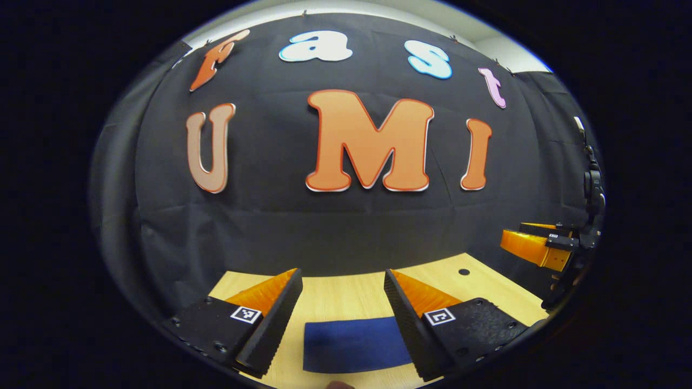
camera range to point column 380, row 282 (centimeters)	61.1
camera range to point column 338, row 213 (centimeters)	51.3
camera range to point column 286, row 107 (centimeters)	39.0
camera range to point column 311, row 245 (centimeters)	55.0
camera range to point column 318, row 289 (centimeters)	56.6
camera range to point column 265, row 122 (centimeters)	39.7
